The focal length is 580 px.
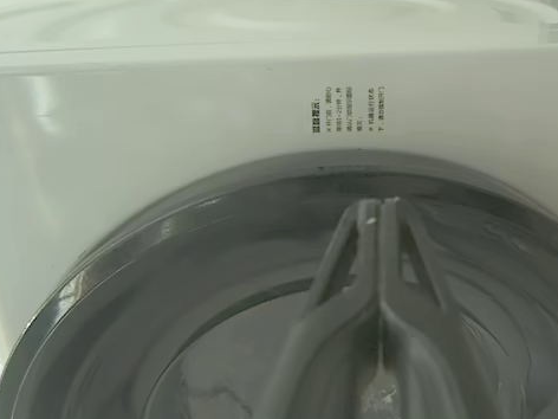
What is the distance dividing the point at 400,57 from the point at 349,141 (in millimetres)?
63

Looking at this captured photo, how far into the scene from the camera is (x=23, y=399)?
17.14 inches

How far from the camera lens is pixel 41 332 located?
16.53 inches

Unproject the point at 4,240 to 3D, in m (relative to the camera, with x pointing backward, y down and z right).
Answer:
(-0.420, 0.020, -0.174)

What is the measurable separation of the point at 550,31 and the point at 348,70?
0.168 m

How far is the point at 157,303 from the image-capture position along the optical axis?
0.416m

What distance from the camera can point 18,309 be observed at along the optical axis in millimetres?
441

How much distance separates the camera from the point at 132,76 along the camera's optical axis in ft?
1.226

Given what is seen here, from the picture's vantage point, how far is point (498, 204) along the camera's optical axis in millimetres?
362

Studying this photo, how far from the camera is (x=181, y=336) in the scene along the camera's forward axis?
0.437 meters

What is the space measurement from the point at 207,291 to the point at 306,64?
0.549 feet

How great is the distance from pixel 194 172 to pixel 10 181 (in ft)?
0.368

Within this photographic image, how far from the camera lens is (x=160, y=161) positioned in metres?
0.392

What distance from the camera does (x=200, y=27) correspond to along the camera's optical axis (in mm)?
480

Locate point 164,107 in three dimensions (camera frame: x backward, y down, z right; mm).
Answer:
(-379, -63, -68)

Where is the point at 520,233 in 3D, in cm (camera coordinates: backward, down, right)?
(-36.8, 1.6, 16.1)

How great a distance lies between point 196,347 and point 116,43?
221 mm

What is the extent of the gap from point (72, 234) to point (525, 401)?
1.160ft
